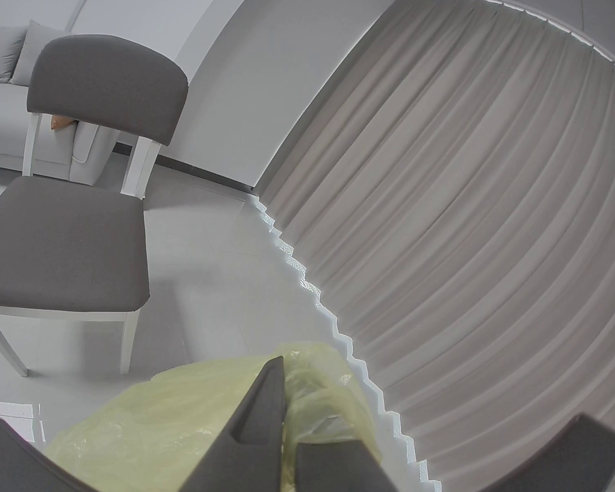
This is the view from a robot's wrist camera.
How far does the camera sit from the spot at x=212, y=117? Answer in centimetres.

146.9

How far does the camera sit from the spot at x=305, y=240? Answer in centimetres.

165.8

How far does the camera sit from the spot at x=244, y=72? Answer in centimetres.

134.3

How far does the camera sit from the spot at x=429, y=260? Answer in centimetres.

110.4

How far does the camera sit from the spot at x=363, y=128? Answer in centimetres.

147.3

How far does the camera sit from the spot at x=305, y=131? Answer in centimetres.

183.1

